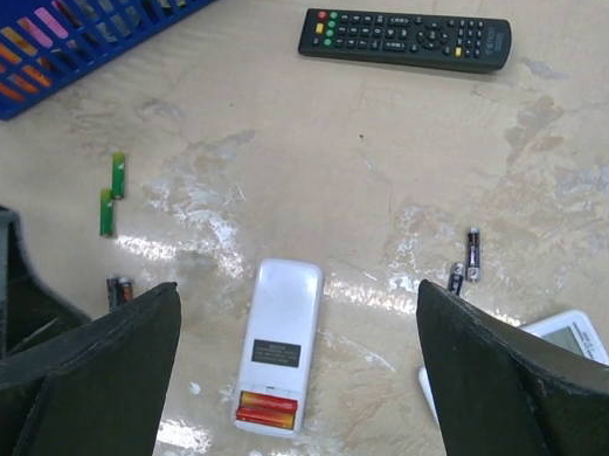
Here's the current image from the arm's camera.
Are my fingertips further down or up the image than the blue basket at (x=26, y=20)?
down
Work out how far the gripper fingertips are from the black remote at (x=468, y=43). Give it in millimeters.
roughly 340 millimetres
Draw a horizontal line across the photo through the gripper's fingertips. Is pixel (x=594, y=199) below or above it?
above
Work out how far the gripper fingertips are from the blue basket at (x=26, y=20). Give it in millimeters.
roughly 373 millimetres
